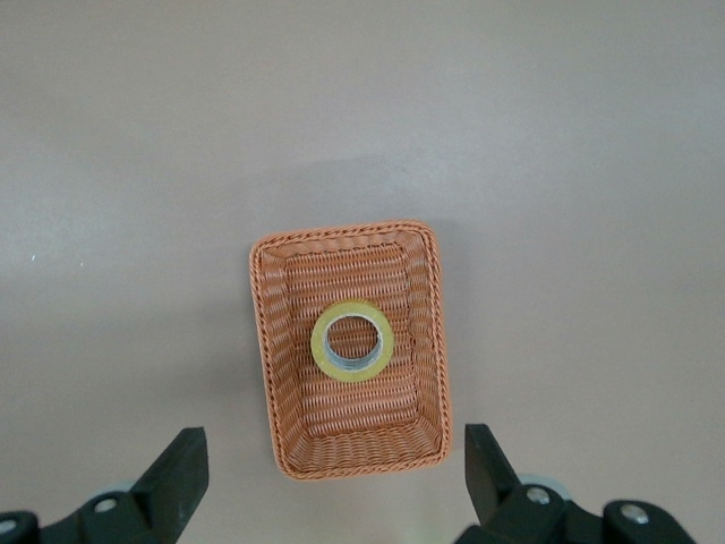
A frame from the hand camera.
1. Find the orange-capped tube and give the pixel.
This image doesn't seem to have an orange-capped tube in it.
2. Is it more than 110 centimeters from the camera to the tape? Return a boolean.
false
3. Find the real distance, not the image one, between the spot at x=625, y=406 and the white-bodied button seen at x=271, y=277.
This photo doesn't show any white-bodied button.
4. Find the basket. Give the pixel, then the depth in cm.
x=352, y=448, 63.1 centimeters
5. How far is the spot at x=67, y=197 from me, looking through this camera?
60.5 centimeters
6. Q: distance between the spot at x=676, y=499 and the spot at x=60, y=193?
102.2 centimeters
